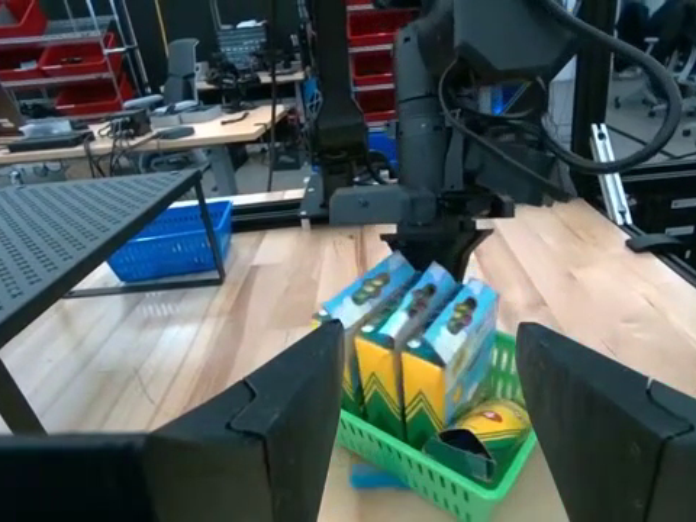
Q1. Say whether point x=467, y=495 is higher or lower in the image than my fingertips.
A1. lower

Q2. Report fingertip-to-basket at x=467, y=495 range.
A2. 167 mm

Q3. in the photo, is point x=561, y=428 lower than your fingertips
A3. yes

